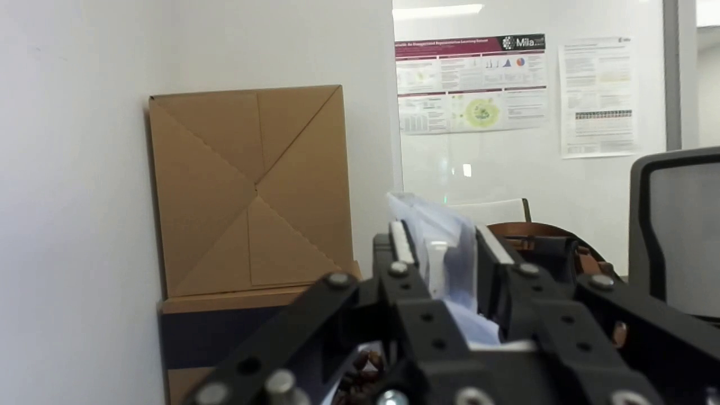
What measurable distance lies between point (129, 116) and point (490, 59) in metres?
1.795

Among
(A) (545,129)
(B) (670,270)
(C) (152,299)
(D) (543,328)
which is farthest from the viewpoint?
(A) (545,129)

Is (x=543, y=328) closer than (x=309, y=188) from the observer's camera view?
Yes

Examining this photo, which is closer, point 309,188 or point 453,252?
point 453,252

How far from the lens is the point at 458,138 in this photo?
215.4 cm

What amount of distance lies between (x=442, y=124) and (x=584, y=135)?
0.716m

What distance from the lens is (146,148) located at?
1.010 m

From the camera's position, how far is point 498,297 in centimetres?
13.5

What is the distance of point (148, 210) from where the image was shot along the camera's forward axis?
3.319 feet

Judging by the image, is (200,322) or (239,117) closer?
(239,117)

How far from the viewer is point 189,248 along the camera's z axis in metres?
1.065

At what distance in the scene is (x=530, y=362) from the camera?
3.63 inches

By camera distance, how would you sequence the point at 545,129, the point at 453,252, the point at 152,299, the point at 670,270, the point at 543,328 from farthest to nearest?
the point at 545,129
the point at 670,270
the point at 152,299
the point at 453,252
the point at 543,328

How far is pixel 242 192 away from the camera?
105.8cm

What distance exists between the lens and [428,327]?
9.4 centimetres

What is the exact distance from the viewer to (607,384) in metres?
0.075

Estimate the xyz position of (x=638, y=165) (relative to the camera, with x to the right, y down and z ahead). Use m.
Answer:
(0.757, -0.101, 1.118)

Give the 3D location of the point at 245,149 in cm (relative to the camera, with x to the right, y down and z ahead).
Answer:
(-28.8, -13.4, 104.6)

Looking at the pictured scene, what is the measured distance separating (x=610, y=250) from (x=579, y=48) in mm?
1042

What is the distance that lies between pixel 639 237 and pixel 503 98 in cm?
117.9

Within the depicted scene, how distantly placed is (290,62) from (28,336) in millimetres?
868

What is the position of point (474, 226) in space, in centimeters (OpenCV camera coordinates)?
(4.5, 1.0, 16.2)

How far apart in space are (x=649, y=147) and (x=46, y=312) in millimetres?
2453
